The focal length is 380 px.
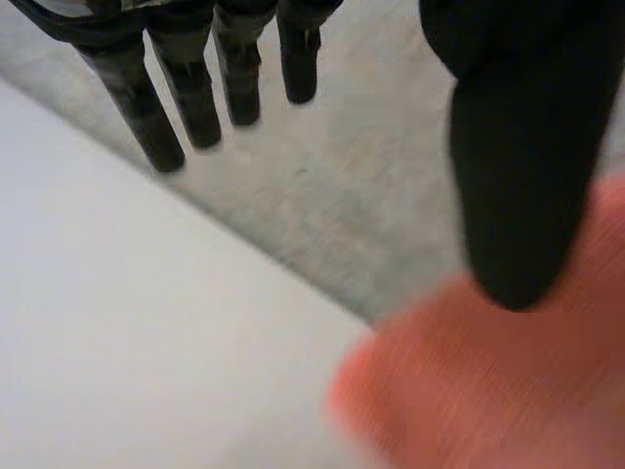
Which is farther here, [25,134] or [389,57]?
[25,134]

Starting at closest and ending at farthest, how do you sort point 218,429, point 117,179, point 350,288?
1. point 218,429
2. point 350,288
3. point 117,179

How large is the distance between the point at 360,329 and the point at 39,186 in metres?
0.510

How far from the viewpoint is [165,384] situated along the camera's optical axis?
428mm

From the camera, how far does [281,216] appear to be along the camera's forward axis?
1.693 ft

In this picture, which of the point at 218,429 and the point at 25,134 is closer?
the point at 218,429

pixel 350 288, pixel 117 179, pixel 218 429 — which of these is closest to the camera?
pixel 218 429

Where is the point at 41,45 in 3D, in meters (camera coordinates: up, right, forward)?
(0.334, -0.472, 0.659)

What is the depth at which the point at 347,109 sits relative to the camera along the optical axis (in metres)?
0.471

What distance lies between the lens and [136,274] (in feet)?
1.633

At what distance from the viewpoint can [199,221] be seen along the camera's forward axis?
550 millimetres

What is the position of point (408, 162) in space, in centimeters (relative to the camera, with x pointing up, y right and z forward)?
(8.8, 11.1, 44.9)

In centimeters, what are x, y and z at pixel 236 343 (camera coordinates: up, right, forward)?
(-12.6, -9.1, 45.6)

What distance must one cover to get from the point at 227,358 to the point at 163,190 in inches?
11.00

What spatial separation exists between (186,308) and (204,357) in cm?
6.8

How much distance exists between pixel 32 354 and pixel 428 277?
0.466 meters

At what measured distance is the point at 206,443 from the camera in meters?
0.398

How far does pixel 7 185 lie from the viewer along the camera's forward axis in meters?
0.560

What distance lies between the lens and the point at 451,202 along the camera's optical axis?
17.23 inches

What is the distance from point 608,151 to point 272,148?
37.4 cm

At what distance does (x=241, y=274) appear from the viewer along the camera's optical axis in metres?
0.507

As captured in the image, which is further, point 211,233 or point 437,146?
point 211,233

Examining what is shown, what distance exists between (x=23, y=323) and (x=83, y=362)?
3.70 inches
